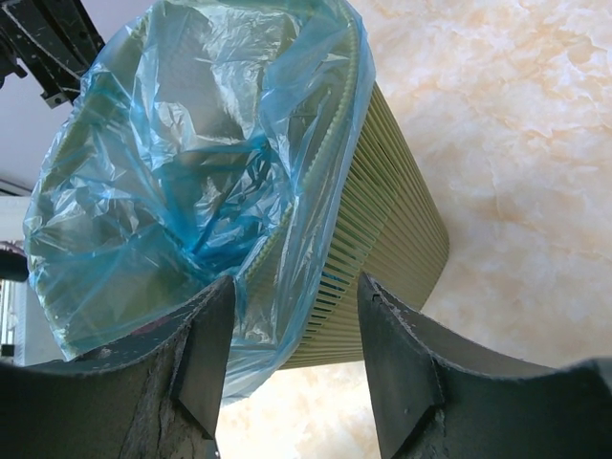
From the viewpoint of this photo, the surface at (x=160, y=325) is 9.3 cm away.
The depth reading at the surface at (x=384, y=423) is 10.3 cm.
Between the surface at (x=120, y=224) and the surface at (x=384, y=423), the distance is 25.3 cm.
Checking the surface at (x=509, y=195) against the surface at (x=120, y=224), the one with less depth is the surface at (x=120, y=224).
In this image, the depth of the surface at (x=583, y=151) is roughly 37.2 cm.
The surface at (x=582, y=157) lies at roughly 37.1 cm from the camera.
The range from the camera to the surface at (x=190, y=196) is 28.5 cm.
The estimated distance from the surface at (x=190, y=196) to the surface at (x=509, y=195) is 32.4 cm.
